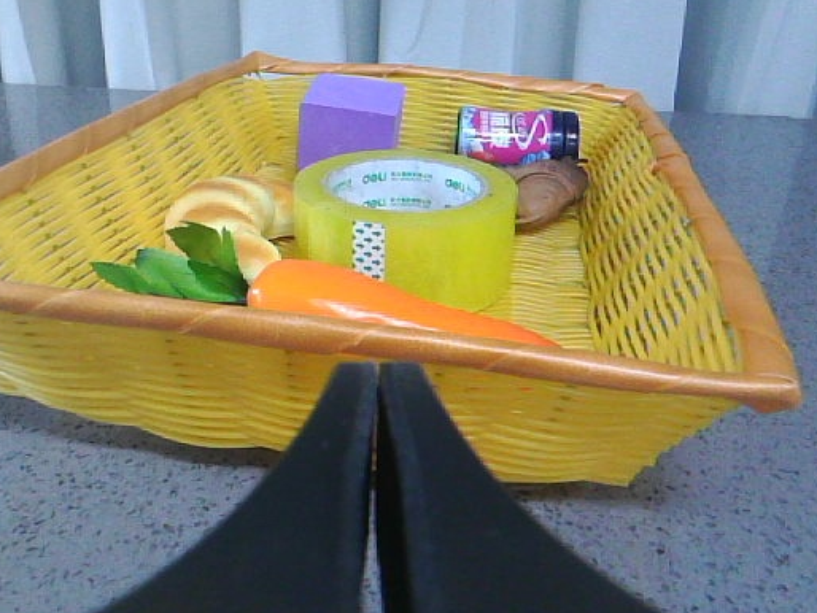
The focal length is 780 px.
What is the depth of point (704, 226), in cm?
31.2
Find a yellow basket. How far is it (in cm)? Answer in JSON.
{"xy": [65, 313], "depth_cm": 22.7}
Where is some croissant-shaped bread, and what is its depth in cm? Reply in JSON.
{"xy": [231, 210], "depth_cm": 37.4}
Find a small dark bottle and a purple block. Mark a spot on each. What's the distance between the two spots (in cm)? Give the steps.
Small dark bottle: pixel (517, 134), depth ≈ 50.7 cm
Purple block: pixel (352, 119), depth ≈ 47.2 cm
Offset in the image plane ≈ 10.6 cm
Depth offset = 50.7 - 47.2 = 3.5 cm
Straight-line distance = sqrt(offset in the image plane^2 + depth offset^2) = sqrt(10.6^2 + 3.5^2) = 11.2 cm
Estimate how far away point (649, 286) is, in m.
0.325
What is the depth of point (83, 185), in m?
0.360
